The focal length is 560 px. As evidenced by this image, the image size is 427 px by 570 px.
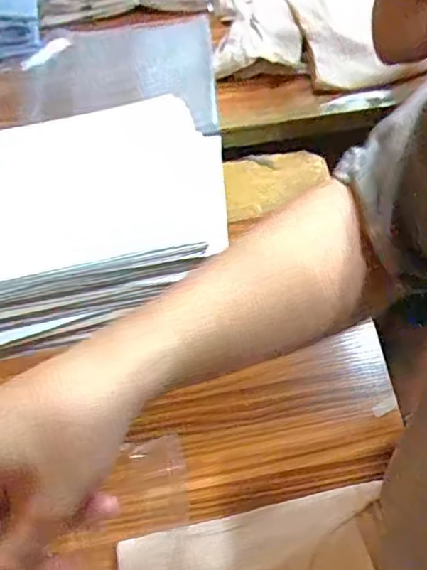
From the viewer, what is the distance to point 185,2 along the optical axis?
973 millimetres

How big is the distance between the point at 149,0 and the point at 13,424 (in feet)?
2.77

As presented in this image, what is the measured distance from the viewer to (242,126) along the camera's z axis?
821mm

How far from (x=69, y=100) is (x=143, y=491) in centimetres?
64.7

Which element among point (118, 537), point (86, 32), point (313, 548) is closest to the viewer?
point (313, 548)

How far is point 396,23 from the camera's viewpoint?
0.61m

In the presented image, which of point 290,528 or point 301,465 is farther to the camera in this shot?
point 301,465

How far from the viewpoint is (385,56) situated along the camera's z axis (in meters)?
0.65

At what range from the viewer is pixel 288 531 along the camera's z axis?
46.2 centimetres

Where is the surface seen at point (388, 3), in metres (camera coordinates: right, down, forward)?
(0.173, -0.262, 0.589)

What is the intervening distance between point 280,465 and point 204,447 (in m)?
0.08

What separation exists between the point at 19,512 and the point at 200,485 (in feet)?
0.97

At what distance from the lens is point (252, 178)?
0.76 metres

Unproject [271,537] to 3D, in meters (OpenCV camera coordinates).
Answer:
(0.051, 0.225, 0.461)

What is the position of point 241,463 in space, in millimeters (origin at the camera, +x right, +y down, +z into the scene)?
(29, 180, 536)

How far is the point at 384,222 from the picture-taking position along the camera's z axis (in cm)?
34.8

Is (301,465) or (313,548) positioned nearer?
(313,548)

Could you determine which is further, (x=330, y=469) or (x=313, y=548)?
(x=330, y=469)

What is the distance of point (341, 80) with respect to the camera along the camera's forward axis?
0.84 metres

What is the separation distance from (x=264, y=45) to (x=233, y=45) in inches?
1.86

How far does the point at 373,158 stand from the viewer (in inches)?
14.53

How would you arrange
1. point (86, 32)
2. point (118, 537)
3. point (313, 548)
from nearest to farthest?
1. point (313, 548)
2. point (118, 537)
3. point (86, 32)

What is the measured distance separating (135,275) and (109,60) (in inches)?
19.72
